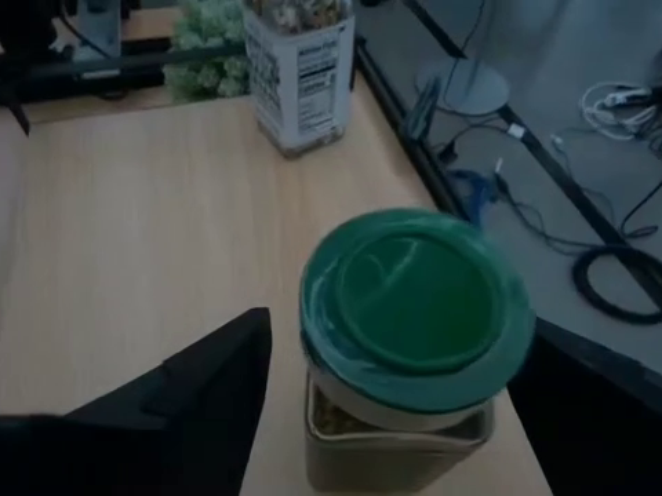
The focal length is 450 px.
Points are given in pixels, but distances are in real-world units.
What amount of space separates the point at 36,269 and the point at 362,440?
19.0cm

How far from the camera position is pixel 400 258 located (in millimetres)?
84

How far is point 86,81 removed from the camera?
1.666 feet

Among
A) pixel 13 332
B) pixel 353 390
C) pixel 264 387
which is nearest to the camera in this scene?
pixel 353 390

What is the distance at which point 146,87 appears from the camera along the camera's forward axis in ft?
1.728

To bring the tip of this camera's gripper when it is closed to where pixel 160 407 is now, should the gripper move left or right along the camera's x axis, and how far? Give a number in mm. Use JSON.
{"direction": "left", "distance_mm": 36}

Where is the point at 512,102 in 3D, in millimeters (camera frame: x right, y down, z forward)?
(760, -608, 1854)

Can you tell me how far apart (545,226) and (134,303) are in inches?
58.70

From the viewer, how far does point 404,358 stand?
7.5cm

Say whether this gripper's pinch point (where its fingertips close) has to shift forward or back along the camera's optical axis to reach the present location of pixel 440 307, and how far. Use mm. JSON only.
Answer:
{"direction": "back", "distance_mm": 30}

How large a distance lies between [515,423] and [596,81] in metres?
2.267

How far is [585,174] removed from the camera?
1618mm

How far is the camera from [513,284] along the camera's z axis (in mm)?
80

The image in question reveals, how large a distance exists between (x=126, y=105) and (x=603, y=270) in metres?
1.395

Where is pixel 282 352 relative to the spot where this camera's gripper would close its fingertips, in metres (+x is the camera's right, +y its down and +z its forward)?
(-0.034, 0.026, 0.085)

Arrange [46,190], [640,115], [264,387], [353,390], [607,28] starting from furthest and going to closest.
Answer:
[607,28] → [640,115] → [46,190] → [264,387] → [353,390]

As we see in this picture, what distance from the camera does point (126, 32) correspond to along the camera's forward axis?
1.910 feet

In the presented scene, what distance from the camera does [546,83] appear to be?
1.950 metres

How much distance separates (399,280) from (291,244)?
14.8 centimetres

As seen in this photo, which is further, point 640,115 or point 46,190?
point 640,115

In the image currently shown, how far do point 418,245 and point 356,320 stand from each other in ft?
0.062

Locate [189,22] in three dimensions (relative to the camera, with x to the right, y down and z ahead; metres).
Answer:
(-0.118, -0.189, 0.377)

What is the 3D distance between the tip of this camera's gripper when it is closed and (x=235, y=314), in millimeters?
110

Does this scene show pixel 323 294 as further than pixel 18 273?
No

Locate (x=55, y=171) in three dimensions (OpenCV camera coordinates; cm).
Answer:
(-15.2, -4.2, 24.9)

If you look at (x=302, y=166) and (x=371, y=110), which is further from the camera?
(x=371, y=110)

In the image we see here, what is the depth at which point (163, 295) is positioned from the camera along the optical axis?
20.7 cm
